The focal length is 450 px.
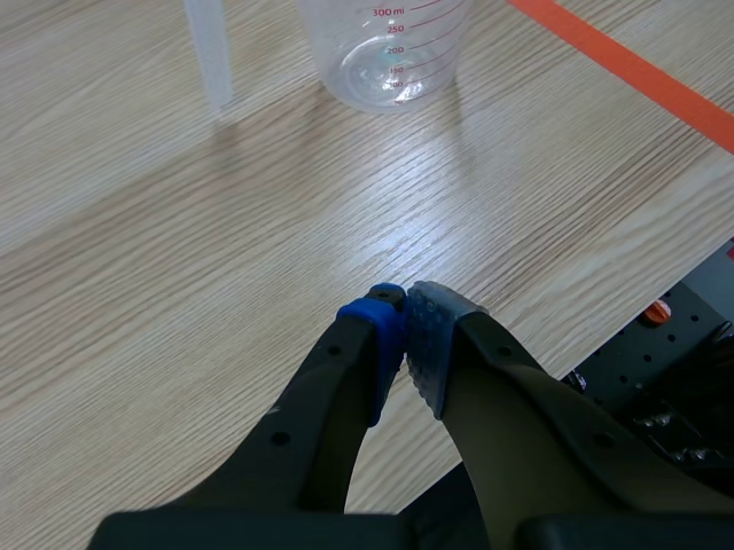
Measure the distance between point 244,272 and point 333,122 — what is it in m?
0.095

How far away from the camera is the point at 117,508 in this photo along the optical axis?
0.546 feet

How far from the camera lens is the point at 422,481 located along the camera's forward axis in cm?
16.3

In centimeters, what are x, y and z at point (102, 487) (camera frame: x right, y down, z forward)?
(-10.3, 7.8, 17.1)

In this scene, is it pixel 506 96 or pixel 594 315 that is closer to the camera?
pixel 594 315

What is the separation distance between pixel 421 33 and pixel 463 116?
57 millimetres

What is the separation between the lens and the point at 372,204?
0.214 meters

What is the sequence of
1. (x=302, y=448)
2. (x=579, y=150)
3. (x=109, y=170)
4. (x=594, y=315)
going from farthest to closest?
1. (x=109, y=170)
2. (x=579, y=150)
3. (x=594, y=315)
4. (x=302, y=448)

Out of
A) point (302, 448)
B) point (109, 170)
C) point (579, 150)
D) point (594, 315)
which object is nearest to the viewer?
point (302, 448)

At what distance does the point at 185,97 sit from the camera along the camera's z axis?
25.5 cm

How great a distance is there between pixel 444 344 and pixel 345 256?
9.8 cm

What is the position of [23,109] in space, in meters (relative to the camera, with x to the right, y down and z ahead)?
(-0.205, -0.104, 0.263)

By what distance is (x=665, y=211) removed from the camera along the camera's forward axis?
199 millimetres

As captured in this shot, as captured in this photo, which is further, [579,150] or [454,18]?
[579,150]

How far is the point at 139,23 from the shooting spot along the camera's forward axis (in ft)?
0.940

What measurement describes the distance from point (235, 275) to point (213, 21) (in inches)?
4.33

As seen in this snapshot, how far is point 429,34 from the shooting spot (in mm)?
187

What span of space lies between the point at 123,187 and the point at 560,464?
0.782 feet

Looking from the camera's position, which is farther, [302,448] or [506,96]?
[506,96]

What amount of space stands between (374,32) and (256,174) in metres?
0.089

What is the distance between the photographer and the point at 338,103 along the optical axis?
24.3 cm

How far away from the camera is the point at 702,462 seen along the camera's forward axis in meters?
0.311

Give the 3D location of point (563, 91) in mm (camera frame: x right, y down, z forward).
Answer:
(100, -101, 233)
